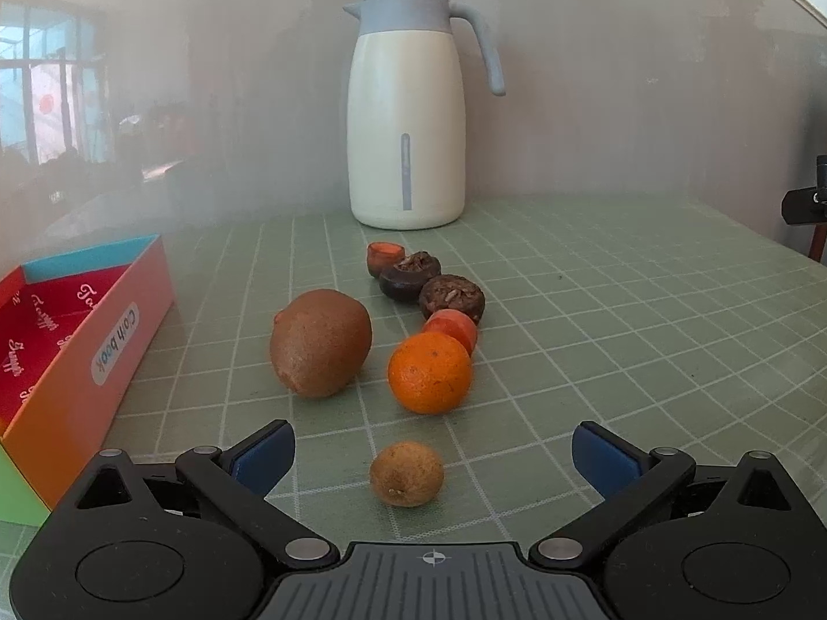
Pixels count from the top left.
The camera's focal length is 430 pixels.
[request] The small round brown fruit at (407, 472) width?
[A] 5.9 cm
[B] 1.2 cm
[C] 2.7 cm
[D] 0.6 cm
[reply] [C] 2.7 cm
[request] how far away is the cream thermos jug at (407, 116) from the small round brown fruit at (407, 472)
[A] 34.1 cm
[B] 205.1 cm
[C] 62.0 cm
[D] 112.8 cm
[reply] [A] 34.1 cm
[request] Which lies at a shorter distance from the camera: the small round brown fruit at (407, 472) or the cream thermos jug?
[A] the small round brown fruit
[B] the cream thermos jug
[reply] [A] the small round brown fruit
